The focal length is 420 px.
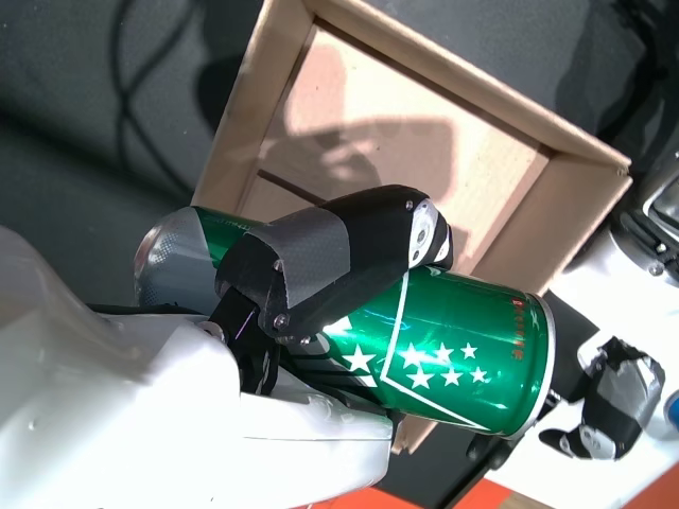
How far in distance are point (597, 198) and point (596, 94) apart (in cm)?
11.6

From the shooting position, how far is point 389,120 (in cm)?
28.6

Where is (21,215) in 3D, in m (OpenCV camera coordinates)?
(-0.266, -0.034, 0.342)

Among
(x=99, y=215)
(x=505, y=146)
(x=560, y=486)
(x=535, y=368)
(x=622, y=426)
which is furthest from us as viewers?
(x=560, y=486)

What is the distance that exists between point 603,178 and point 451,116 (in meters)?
0.11

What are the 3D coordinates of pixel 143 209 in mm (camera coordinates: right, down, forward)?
(-159, -38, 333)

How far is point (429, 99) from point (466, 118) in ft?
0.09

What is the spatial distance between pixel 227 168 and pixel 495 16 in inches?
7.63

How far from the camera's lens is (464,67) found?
0.18 metres

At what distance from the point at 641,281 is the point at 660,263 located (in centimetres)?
1.7

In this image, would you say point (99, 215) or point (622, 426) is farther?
point (99, 215)

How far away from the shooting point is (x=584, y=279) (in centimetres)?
23.8

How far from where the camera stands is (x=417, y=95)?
0.28 meters

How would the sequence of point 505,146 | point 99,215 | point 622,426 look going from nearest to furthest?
point 622,426
point 505,146
point 99,215

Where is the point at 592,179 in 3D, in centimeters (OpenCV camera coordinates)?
(13.1, -4.0, 21.7)

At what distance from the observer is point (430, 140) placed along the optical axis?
28.9 cm

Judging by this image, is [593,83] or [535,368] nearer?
[535,368]

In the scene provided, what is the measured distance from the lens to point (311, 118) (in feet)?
0.95

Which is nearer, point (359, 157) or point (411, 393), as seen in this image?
point (411, 393)

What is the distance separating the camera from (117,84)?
0.968ft

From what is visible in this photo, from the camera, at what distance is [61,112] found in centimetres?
30.7

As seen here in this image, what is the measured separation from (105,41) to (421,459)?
449 millimetres

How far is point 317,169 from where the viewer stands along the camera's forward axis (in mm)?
303
